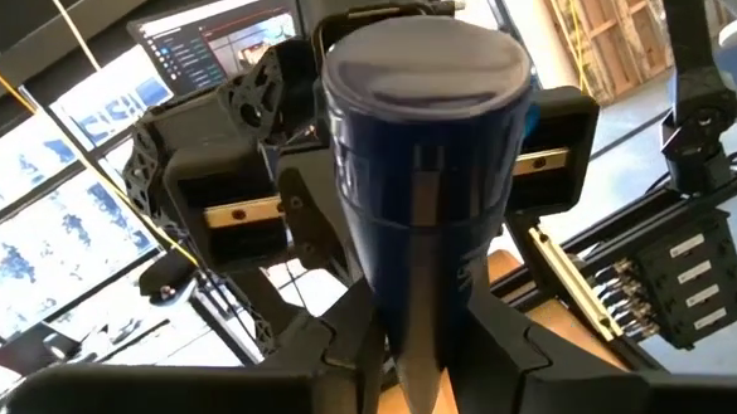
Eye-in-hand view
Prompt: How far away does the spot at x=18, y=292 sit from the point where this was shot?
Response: around 313 centimeters

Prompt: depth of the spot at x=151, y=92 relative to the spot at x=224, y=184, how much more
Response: around 261 centimeters

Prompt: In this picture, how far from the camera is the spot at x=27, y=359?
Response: around 209 centimeters

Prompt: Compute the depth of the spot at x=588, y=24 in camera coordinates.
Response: around 293 centimeters

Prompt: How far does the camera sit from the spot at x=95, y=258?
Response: around 311 centimeters

